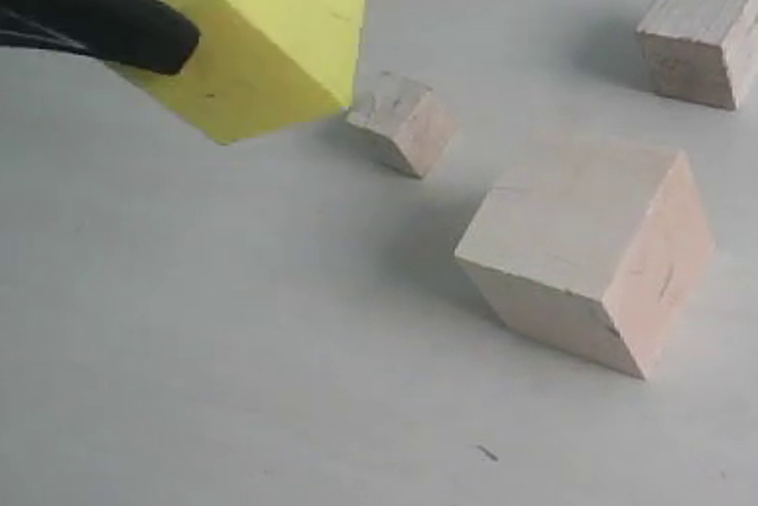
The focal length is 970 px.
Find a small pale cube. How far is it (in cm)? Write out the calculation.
Location: (408, 126)
Edge pixels: (371, 90), (438, 157)
Size in pixels = √((438 - 371)² + (157 - 90)²) = 95 px
Actual size ≈ 5.4 cm
Distance from the camera = focal length × actual size / size in pixels = 970 × 5.4 / 95 = 55.1 cm
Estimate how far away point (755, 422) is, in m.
0.436
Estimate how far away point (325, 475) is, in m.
0.511
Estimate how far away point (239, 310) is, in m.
0.586
